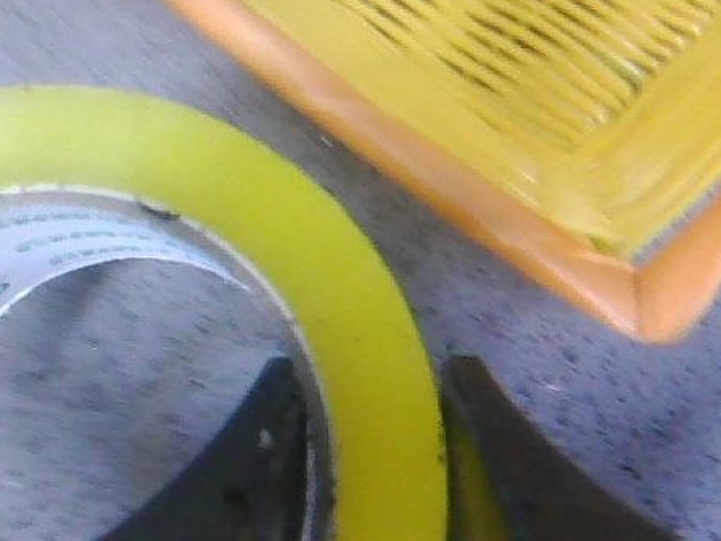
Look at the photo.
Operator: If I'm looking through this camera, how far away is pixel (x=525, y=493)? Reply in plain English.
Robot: Around 7.7 centimeters.
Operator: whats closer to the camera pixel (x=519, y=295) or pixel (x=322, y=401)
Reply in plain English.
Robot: Pixel (x=322, y=401) is nearer.
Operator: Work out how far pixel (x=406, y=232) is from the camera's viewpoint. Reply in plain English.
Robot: Maybe 21.8 centimeters.
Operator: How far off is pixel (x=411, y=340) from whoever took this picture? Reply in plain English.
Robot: I'd say 10.8 centimeters.
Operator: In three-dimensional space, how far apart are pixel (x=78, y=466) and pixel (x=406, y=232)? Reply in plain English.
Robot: Roughly 10.7 centimeters in a straight line.
